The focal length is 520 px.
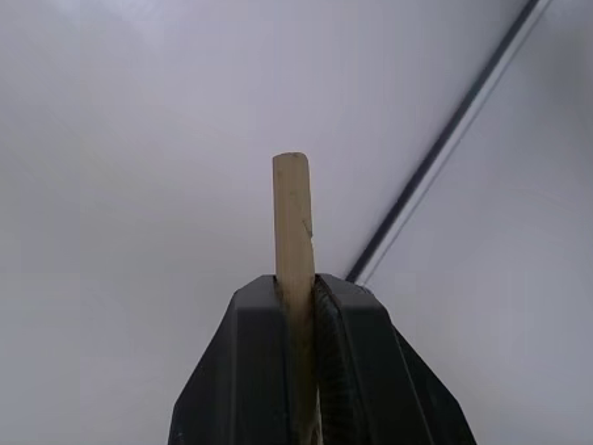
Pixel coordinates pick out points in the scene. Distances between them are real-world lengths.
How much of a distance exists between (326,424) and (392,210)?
78.0 cm

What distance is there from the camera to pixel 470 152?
2.810ft

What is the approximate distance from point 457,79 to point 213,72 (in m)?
0.42

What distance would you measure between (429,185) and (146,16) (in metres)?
0.50

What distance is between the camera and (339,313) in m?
0.08

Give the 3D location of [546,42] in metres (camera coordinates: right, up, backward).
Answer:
(0.389, 0.281, -0.866)

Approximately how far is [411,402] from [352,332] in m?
0.01

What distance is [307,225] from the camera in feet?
0.34

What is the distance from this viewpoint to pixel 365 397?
0.211 feet

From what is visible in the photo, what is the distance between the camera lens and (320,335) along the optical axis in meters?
0.08

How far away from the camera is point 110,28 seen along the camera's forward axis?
0.52 m

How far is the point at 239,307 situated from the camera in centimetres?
7.5

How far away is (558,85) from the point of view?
0.89 metres

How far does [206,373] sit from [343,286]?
3.1 cm

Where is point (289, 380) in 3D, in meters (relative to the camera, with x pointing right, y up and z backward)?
(-0.001, -0.020, -0.064)

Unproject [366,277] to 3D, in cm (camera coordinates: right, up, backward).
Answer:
(11.0, -8.9, -84.1)

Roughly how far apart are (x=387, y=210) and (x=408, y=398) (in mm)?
786

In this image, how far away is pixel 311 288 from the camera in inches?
3.76
